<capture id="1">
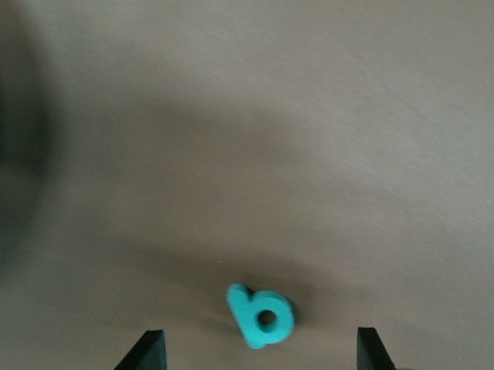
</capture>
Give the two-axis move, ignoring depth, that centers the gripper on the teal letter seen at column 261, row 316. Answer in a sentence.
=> The end effector points straight at the teal letter seen at column 261, row 316 after shifting 0.2 cm left and 0.4 cm up.
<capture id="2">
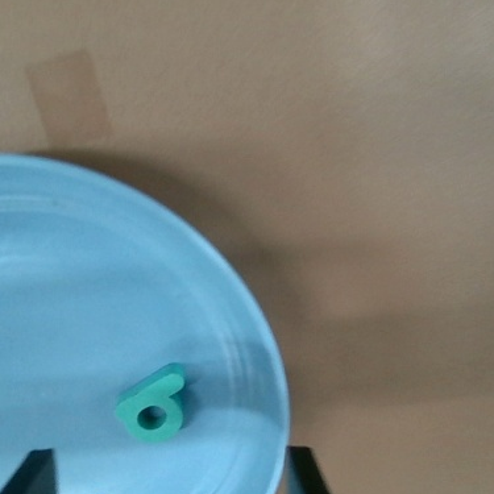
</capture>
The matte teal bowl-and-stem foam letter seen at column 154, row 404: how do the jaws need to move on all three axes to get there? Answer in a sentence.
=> Relative to the jaws and in their own frame, the matte teal bowl-and-stem foam letter seen at column 154, row 404 is 0.9 cm left, 0.8 cm up and 3.8 cm forward.
